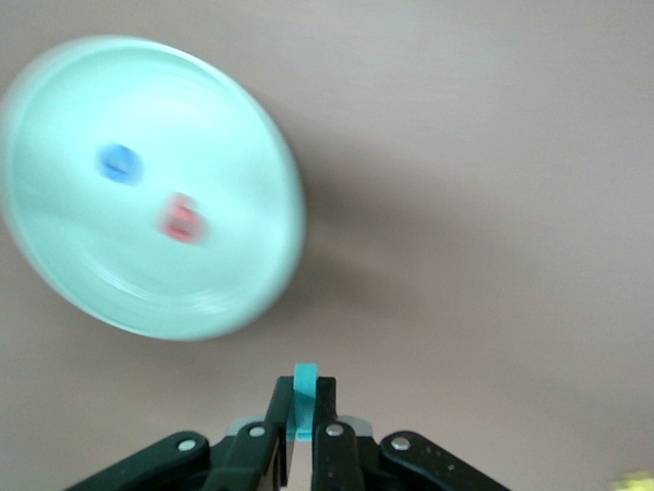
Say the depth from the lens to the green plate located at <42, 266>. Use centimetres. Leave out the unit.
27.5

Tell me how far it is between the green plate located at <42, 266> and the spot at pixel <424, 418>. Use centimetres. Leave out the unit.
31.4

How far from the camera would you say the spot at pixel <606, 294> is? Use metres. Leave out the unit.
0.281

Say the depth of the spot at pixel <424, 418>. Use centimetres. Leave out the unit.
33.0

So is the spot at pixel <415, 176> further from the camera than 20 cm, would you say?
Yes

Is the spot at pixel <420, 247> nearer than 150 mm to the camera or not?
No

